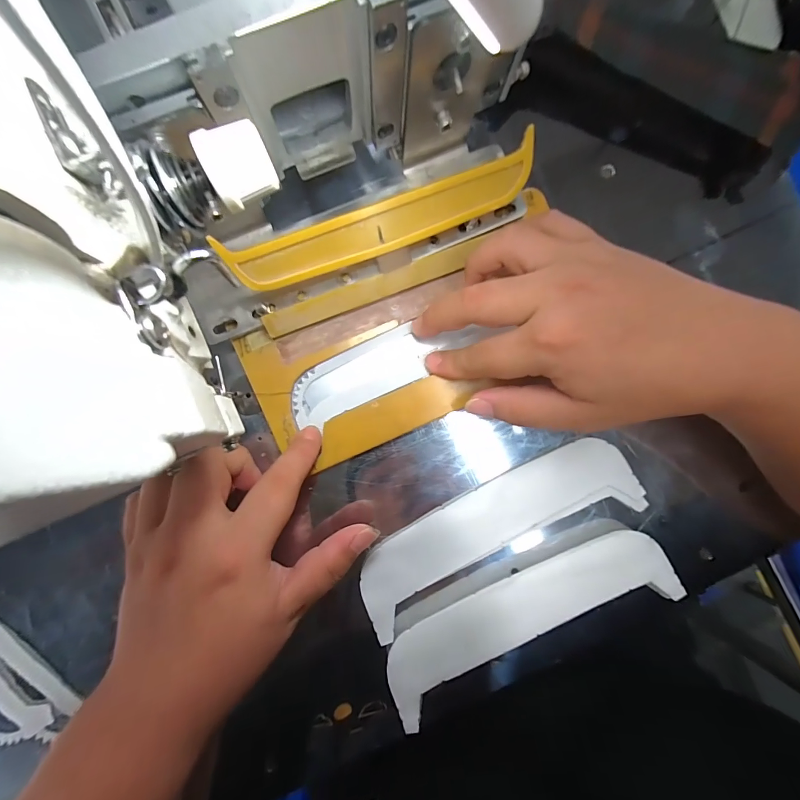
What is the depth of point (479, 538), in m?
0.244
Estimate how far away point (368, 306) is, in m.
0.205
